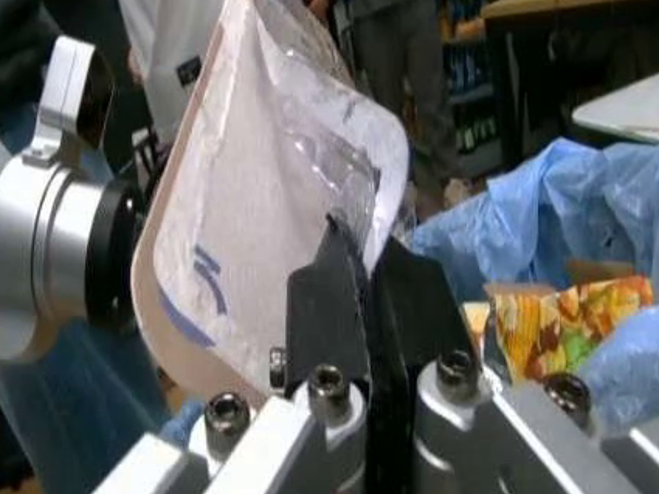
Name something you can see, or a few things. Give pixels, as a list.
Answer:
- yellow wrapper (557, 325)
- clear plastic tray (269, 205)

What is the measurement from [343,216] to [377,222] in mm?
12

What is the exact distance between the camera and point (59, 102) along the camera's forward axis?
290 mm

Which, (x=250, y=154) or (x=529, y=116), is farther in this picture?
(x=529, y=116)

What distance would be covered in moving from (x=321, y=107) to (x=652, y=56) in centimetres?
202.9

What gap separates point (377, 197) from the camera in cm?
13.8

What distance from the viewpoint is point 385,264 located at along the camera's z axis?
0.12 metres

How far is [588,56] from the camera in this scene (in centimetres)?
200.5

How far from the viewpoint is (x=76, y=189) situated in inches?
11.30

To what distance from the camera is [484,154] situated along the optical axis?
278.9cm

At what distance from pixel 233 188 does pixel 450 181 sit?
2421 millimetres

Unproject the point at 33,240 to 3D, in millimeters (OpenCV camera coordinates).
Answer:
(-169, -3, 275)

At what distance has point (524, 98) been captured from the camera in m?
2.27

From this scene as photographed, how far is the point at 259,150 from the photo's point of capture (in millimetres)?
160

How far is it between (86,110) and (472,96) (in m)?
2.72

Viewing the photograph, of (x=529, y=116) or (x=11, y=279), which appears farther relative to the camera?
(x=529, y=116)

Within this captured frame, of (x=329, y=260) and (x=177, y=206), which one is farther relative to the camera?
(x=177, y=206)

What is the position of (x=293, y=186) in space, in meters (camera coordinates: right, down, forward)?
(-0.011, -0.014, 0.155)
